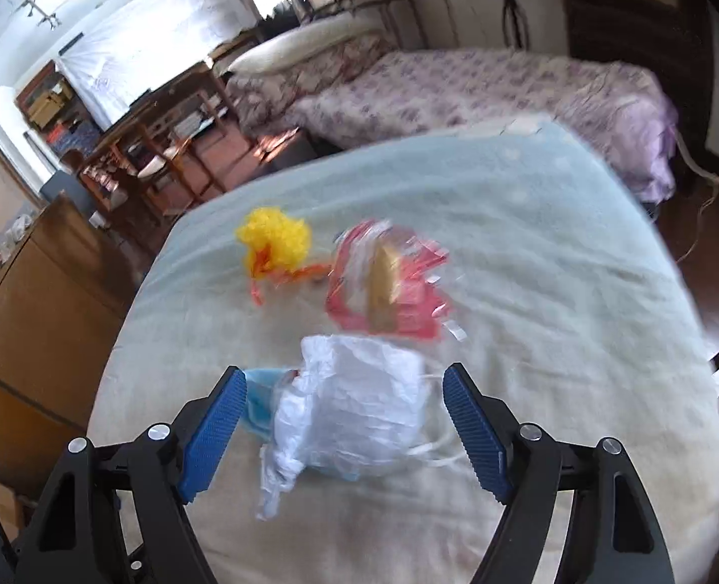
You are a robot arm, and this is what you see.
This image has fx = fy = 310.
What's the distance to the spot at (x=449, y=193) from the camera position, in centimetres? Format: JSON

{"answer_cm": 20.0}

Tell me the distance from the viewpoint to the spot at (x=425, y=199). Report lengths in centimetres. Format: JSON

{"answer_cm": 20.3}

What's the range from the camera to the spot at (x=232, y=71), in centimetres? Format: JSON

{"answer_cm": 114.4}

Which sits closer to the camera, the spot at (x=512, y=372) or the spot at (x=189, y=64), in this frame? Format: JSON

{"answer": "spot at (x=512, y=372)"}

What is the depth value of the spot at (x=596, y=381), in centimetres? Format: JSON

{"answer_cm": 10.5}

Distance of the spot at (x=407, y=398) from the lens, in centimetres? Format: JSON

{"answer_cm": 9.3}

